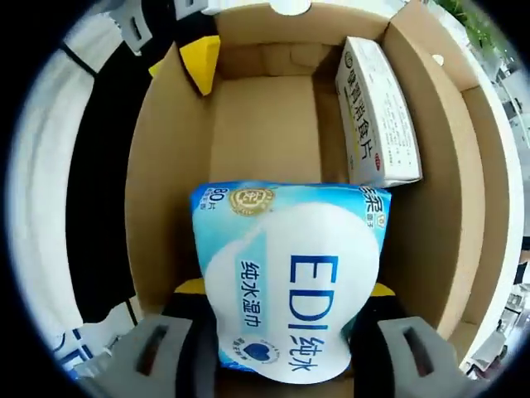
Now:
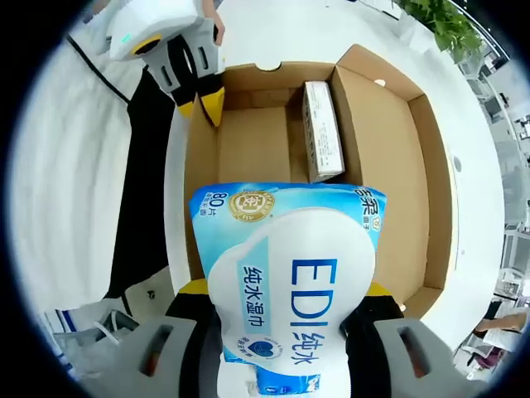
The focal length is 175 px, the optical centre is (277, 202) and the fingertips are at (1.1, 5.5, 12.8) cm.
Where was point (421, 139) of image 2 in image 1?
[479, 138]
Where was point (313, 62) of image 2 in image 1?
[358, 10]
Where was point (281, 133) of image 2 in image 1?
[308, 112]
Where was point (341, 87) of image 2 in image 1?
[410, 51]
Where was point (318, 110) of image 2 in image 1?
[375, 75]
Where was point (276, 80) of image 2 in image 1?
[301, 30]
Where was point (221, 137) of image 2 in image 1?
[216, 114]
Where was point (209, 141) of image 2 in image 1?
[193, 115]
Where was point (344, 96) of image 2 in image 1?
[416, 64]
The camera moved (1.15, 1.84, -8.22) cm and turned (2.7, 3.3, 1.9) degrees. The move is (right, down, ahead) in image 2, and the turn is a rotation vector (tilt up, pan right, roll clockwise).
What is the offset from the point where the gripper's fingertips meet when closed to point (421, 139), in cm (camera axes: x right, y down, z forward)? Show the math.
In image 1: (479, 138)
Lens distortion: too large to triangulate
Depth ≈ 18.2 cm
Right of the camera ≈ 21.5 cm
Down from the camera ≈ -9.5 cm
From the fingertips = (right, down, depth) - fingertips = (21.5, -9.5, 18.2) - (1.1, 5.5, 12.8) = (20.4, -15.0, 5.4) cm
Would the fingertips close on that exact spot? no
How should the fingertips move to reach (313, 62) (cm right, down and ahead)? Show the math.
In image 1: (358, 10)
Lens distortion: too large to triangulate
Depth ≈ 14.6 cm
Right of the camera ≈ 4.0 cm
Down from the camera ≈ -15.7 cm
From the fingertips = (right, down, depth) - fingertips = (4.0, -15.7, 14.6) - (1.1, 5.5, 12.8) = (2.9, -21.2, 1.8) cm
Would the fingertips close on that exact spot? no
